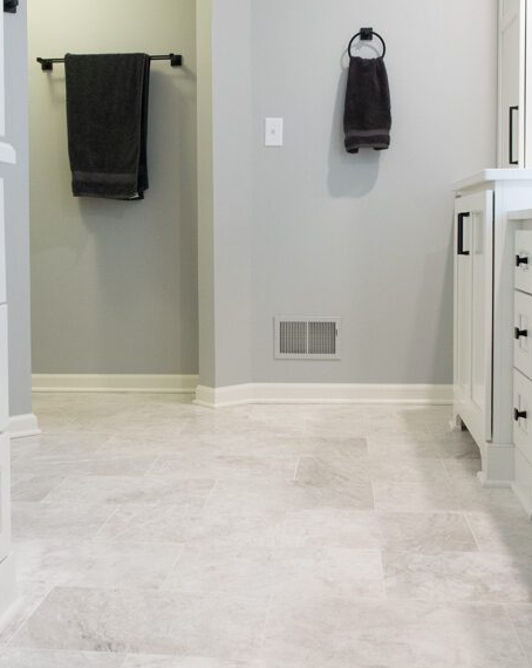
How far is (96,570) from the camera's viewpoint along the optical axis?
2.01 m

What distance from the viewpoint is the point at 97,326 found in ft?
13.7

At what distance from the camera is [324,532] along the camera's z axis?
228 cm

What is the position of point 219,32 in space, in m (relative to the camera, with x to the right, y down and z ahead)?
(-0.19, -1.24, 3.75)

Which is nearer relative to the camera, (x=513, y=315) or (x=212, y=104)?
(x=513, y=315)

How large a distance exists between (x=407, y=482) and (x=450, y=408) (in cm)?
120

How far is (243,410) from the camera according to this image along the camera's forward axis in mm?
3823

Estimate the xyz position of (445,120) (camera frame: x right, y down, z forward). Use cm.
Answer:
(74, -88, 384)

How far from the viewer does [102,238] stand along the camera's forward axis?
13.5 feet

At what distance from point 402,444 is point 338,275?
3.14ft

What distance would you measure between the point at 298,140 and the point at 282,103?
17cm

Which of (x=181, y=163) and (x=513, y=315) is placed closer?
(x=513, y=315)

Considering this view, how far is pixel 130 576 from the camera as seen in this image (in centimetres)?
198

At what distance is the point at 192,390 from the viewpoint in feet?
13.7

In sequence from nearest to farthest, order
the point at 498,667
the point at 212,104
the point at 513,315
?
the point at 498,667
the point at 513,315
the point at 212,104

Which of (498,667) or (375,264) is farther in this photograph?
(375,264)

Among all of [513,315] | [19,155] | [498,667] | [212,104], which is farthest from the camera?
[212,104]

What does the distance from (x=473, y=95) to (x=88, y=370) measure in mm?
2055

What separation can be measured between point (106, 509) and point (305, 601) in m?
0.79

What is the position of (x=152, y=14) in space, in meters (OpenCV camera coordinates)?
(-0.50, -1.41, 4.03)

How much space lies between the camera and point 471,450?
3.16 metres

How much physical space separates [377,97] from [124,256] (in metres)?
1.30

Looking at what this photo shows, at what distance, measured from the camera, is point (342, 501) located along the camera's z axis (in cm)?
255
